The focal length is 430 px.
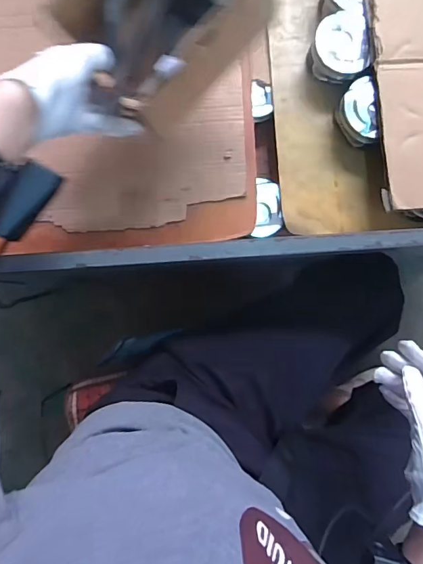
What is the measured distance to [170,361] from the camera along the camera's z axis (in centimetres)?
56.8

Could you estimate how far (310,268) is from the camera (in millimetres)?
731

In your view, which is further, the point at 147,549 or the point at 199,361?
the point at 199,361

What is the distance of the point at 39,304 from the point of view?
1.096m

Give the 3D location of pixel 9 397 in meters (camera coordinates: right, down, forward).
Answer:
(-0.512, 0.290, 1.123)

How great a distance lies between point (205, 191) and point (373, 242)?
10.08 inches

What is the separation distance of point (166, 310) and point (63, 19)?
0.544 metres

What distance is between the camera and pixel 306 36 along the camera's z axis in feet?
2.013

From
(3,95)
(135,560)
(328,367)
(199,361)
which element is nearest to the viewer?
(135,560)

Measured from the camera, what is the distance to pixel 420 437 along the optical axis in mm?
379

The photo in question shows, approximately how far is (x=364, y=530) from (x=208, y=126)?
0.546 m

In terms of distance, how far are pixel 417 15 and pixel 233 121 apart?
28.1cm

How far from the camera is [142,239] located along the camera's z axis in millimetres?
599

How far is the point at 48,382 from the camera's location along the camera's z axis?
110.5 cm

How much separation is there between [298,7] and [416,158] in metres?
0.293

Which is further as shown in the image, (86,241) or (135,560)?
(86,241)

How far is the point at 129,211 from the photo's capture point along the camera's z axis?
1.979ft

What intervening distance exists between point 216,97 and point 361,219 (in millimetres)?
279

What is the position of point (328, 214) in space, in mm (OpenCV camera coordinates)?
(171, -99, 612)

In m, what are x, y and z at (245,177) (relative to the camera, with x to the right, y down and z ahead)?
(0.049, -0.150, 0.603)

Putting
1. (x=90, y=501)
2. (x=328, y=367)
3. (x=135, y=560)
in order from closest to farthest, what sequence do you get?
(x=135, y=560) < (x=90, y=501) < (x=328, y=367)

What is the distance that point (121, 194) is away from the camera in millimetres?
599
